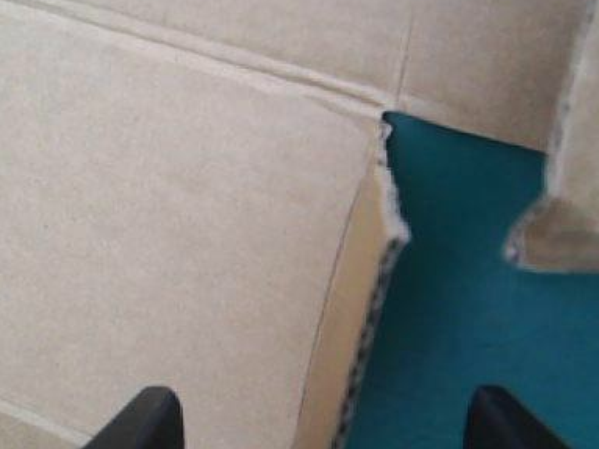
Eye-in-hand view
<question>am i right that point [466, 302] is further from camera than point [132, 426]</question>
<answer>yes</answer>
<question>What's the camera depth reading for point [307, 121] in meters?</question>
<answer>0.164 m</answer>
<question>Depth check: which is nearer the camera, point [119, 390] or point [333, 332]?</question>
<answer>point [333, 332]</answer>
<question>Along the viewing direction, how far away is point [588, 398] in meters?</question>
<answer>0.159 m</answer>
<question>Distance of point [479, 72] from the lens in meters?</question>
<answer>0.149 m</answer>
